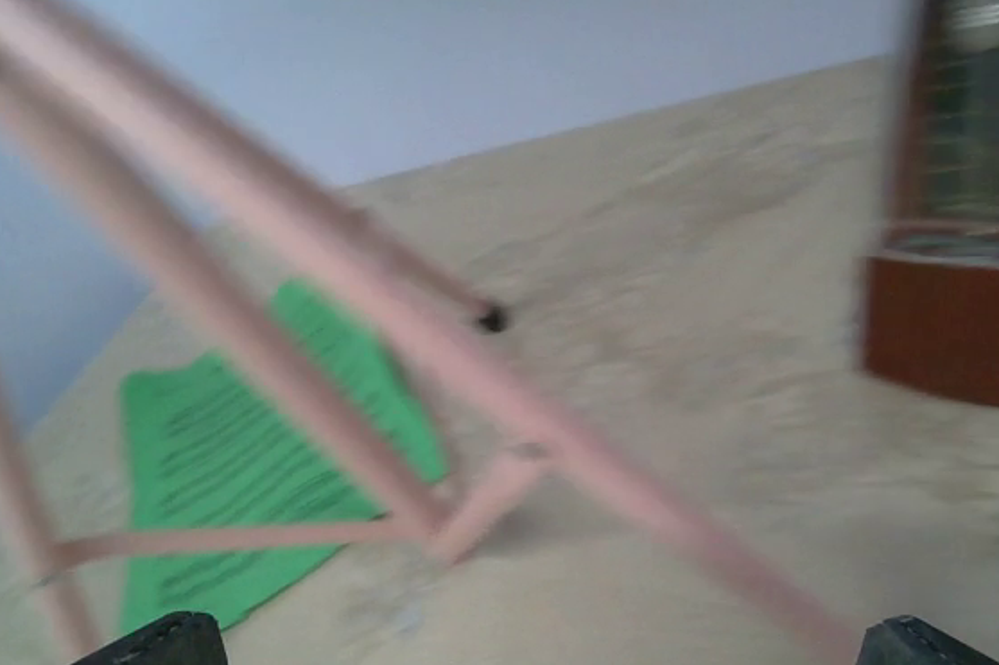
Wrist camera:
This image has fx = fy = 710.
1. Which object has less sideways clearance from the picture's left border, the metronome @ (985, 280) or the pink pole @ (83, 164)?
The pink pole
2. To widen the gap between the metronome @ (985, 280) and the pink pole @ (83, 164), which way in the picture should the metronome @ (985, 280) be slid, left or right?
Right
